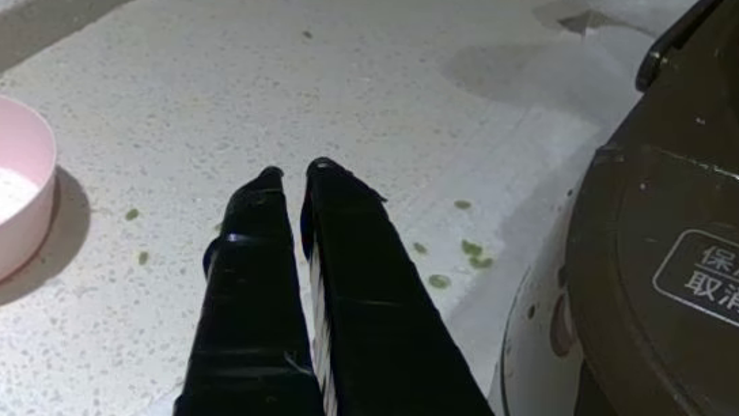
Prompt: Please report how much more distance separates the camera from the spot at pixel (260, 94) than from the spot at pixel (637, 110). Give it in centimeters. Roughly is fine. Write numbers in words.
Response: Twenty-six centimetres.

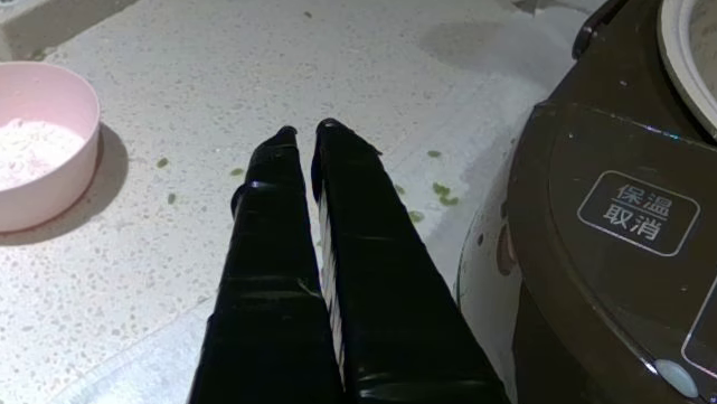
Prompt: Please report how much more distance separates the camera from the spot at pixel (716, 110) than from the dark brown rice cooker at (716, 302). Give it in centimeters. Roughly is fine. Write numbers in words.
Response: Nine centimetres.

